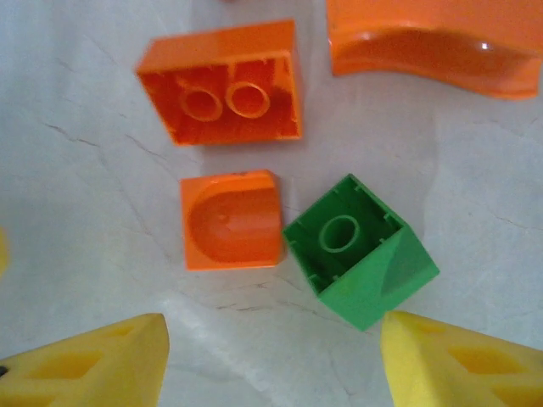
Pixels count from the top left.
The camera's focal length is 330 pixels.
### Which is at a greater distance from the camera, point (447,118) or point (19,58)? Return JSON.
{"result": "point (19,58)"}

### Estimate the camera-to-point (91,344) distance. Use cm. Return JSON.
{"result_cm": 7.2}

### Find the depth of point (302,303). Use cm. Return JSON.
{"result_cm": 12.3}

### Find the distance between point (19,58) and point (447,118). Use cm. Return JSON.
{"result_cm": 18.6}

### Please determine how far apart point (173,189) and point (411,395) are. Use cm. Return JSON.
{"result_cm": 10.5}

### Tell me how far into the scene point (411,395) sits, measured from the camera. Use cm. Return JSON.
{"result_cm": 7.5}

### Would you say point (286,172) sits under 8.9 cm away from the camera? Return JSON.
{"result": false}

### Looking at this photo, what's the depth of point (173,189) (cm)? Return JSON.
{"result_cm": 13.5}

